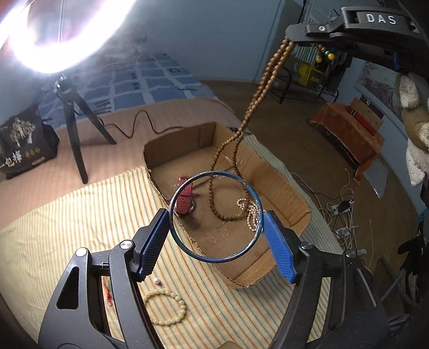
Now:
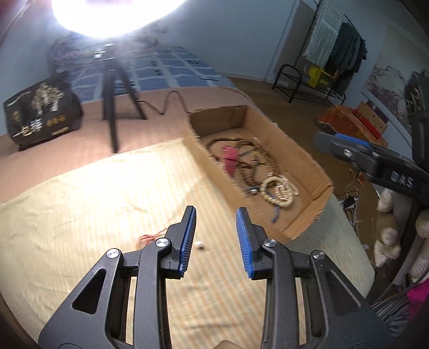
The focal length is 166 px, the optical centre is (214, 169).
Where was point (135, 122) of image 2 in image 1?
[104, 148]
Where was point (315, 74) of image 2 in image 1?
[306, 72]
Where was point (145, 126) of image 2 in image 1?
[113, 152]
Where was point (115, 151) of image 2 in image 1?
[84, 182]
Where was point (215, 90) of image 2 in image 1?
[190, 103]
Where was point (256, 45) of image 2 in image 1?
[243, 47]
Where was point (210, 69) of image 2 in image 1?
[190, 76]
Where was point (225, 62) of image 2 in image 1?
[212, 66]
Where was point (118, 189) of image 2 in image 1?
[86, 223]
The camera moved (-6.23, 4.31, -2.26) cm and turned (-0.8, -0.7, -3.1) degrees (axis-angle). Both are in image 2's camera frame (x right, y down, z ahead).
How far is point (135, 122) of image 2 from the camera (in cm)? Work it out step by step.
In image 1: (104, 148)
Lens distortion: too large to triangulate
Depth ≈ 34.1 cm
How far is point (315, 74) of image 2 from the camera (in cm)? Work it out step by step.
In image 1: (306, 72)
Lens distortion: too large to triangulate
Depth ≈ 149.4 cm
